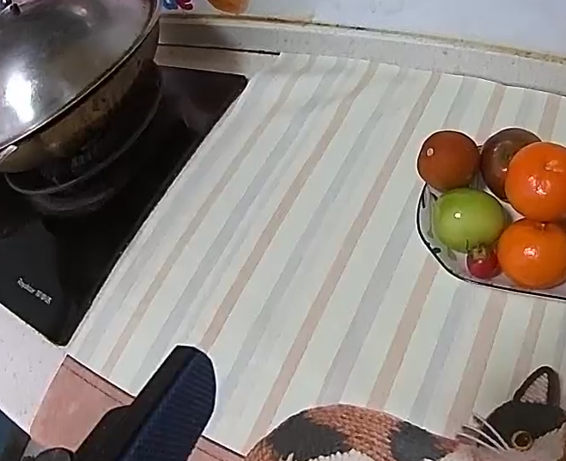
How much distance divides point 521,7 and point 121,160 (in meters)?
0.478

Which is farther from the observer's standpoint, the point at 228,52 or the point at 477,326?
the point at 228,52

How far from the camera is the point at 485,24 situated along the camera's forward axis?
51.6 cm

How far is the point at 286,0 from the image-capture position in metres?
0.631

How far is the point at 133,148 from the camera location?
0.607 meters

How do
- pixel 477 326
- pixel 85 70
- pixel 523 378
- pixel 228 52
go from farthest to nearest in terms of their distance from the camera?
pixel 228 52 > pixel 85 70 > pixel 477 326 > pixel 523 378

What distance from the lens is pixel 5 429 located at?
1227 mm

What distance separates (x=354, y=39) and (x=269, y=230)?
0.272m

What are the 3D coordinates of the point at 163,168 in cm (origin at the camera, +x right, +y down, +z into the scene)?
(-14.2, -7.0, 60.7)

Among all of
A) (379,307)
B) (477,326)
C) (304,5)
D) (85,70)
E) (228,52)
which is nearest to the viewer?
(477,326)

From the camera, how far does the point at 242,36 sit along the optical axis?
703mm

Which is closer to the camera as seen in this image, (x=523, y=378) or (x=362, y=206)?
(x=523, y=378)

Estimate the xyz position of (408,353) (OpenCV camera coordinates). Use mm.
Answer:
(97, 100, 406)

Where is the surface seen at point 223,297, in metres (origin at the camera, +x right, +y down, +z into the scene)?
(-0.056, 0.061, 0.487)

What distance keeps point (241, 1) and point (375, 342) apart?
49.0cm

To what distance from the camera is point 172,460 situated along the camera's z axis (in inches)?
3.90

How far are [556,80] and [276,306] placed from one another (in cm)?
38.8

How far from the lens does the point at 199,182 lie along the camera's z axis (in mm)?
582

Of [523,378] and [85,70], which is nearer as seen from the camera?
[523,378]

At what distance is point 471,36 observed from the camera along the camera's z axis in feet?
1.772

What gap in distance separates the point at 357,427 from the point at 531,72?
0.418 meters

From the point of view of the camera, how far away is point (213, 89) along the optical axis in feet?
2.218
